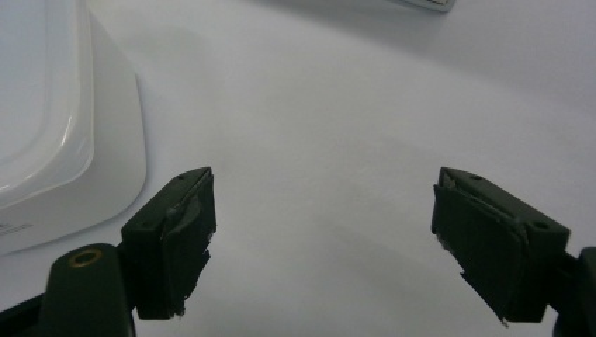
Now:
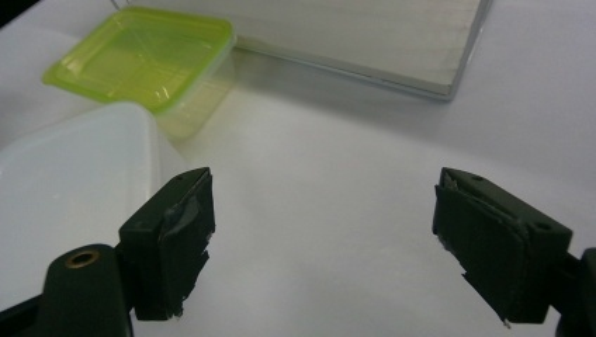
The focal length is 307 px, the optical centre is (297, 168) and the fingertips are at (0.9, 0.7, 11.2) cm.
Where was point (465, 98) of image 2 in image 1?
[464, 11]
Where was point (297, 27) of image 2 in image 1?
out of view
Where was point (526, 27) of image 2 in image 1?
out of view
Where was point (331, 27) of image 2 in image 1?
out of view
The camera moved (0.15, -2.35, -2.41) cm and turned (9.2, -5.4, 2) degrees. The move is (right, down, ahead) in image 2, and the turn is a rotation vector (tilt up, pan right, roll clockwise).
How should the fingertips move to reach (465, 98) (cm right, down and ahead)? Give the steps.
Match in image 1: (464, 11)
Lens distortion: small
With the camera's turn undone = (464, 11) rotated by (-9.2, 5.4, -2) degrees = (486, 56)
Disparity in y = 56 - 98 = -42 px
Pixels from centre = 56 - 168 = -112 px
Depth = (focal length * move down - pixels from centre * move ahead) / disparity = (307 * (-2.35) - (-112) * (-2.41)) / (-42) = (-721.45 - 269.92) / (-42) = -991.37 / (-42) = 23.6 cm
Right of the camera ≈ 13.1 cm
Down from the camera ≈ -5.4 cm
From the fingertips = (right, down, depth) - fingertips = (13.1, -5.4, 23.6) - (0.9, 0.7, 11.2) = (12.2, -6.1, 12.4) cm
If I closed now, would that point be between the fingertips? no
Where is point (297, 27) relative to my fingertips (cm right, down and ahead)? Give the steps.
Match in image 1: out of view, so can't triangulate
Estimated depth ≈ 29.1 cm
Right of the camera = (x - centre x) * depth / focal length = (297 - 297) * 29.1 / 307 = 0.0 cm
Down from the camera = (y - centre y) * depth / focal length = (27 - 168) * 29.1 / 307 = -13.4 cm
From the fingertips = (right, down, depth) - fingertips = (0.0, -13.4, 29.1) - (0.9, 0.7, 11.2) = (-0.9, -14.1, 17.9) cm
If I closed now, would that point be between the fingertips? no
